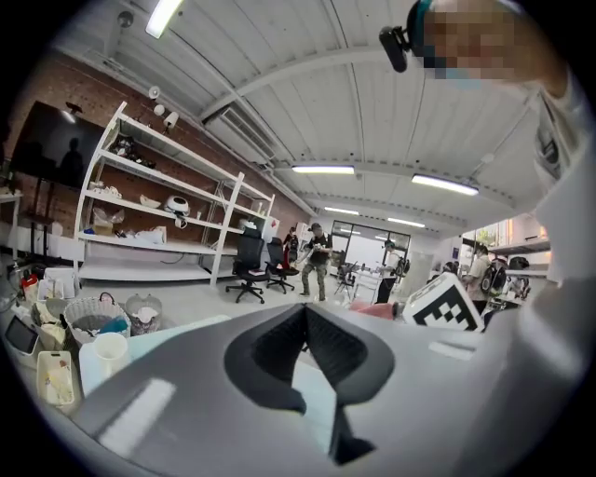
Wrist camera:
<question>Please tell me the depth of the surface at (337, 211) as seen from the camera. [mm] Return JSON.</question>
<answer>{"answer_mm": 5253}</answer>
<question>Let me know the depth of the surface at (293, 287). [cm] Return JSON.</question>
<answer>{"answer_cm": 308.6}</answer>
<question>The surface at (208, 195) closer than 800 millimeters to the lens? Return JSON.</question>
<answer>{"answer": false}</answer>
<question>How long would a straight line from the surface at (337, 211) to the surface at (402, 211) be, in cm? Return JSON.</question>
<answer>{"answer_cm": 231.6}</answer>
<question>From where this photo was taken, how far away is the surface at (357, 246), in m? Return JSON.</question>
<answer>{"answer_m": 5.319}</answer>
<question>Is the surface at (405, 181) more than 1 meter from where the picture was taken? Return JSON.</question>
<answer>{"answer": true}</answer>
